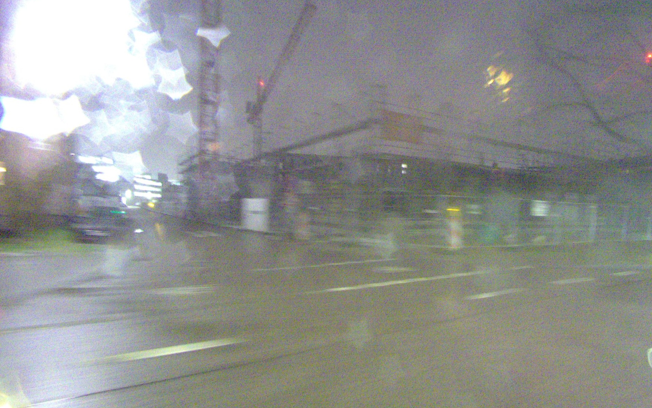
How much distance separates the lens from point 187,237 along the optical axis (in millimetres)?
16638

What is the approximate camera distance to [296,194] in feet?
55.0

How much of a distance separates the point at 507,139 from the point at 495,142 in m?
0.88

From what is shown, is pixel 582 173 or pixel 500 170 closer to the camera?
pixel 500 170

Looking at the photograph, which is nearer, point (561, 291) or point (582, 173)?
point (561, 291)

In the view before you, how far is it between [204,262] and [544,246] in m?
13.3

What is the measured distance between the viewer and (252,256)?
34.4ft

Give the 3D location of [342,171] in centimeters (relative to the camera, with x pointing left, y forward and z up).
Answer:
(-120, 2539, 221)

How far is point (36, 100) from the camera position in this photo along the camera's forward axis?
16741 millimetres

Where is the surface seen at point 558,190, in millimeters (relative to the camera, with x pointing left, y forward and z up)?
(-22996, 35145, 1255)

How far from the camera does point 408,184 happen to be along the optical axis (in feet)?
80.8

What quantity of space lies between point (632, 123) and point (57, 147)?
26.6 m

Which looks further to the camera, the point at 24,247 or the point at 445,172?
the point at 445,172

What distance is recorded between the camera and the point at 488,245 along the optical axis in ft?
45.0

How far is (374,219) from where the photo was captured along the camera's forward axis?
74.1 ft

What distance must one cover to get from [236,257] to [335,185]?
53.8ft

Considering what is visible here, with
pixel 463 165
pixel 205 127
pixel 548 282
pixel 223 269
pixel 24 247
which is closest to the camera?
pixel 548 282

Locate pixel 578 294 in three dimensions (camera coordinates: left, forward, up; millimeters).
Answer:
(-4721, 6619, -1627)

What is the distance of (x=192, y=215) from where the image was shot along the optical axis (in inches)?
1571

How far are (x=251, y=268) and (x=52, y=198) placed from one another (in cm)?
1419

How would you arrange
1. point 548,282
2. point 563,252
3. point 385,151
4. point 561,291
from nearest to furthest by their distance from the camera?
point 561,291
point 548,282
point 563,252
point 385,151

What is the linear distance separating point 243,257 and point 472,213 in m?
7.94

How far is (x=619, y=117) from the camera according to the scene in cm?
1697
